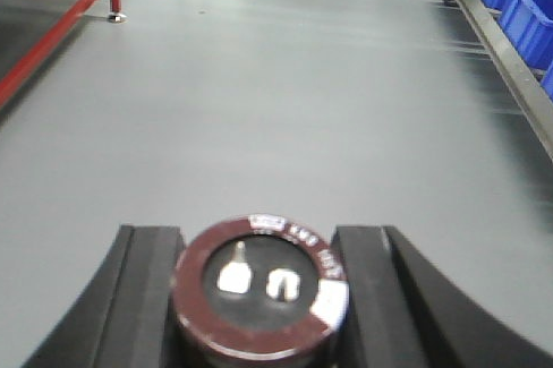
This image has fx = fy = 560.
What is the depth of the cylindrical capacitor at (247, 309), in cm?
9.8
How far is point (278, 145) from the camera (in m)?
1.905
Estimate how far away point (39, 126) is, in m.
1.896
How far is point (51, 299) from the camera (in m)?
1.355
